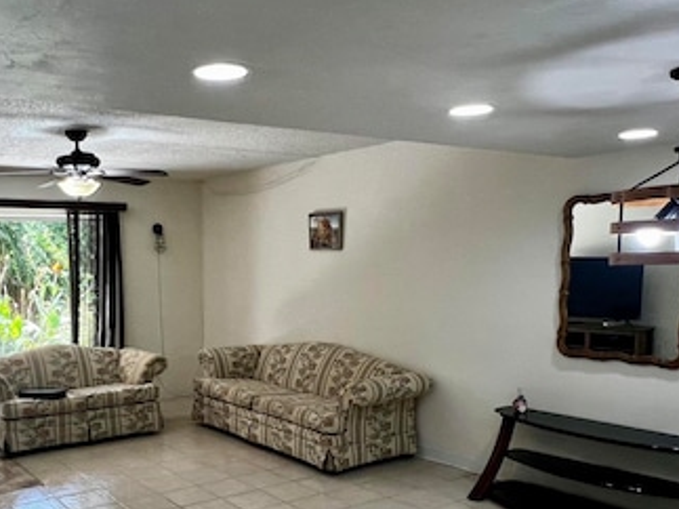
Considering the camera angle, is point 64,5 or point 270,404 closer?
point 64,5

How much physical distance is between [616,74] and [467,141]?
1.29 meters

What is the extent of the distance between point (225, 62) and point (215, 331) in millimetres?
5515

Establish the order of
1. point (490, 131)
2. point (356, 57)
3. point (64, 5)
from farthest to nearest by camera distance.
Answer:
point (490, 131) > point (356, 57) > point (64, 5)

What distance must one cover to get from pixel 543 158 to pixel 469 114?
1716 millimetres

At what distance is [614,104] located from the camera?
9.60 feet

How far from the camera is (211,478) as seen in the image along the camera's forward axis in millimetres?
4526

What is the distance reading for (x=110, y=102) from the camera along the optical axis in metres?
2.54

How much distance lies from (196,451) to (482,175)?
2915 millimetres

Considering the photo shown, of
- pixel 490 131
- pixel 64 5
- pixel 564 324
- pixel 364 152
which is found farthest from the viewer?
pixel 364 152

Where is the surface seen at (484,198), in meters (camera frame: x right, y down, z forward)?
(0.92, -0.34, 4.88)

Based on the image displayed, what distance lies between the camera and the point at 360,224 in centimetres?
569

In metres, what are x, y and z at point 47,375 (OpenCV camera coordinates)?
(-2.58, 1.05, 5.63)

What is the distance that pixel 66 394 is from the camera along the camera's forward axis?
5.19m

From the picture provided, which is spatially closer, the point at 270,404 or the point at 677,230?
the point at 677,230

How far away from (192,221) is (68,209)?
142 centimetres

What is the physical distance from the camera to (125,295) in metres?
6.74

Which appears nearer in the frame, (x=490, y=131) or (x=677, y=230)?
(x=677, y=230)

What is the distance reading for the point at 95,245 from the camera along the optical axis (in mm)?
6515

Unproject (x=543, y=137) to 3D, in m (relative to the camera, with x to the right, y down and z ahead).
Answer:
(0.95, -0.54, 3.68)

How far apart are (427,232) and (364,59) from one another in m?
3.14

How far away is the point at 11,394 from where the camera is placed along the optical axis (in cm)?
495

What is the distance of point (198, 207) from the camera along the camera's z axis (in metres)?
7.38
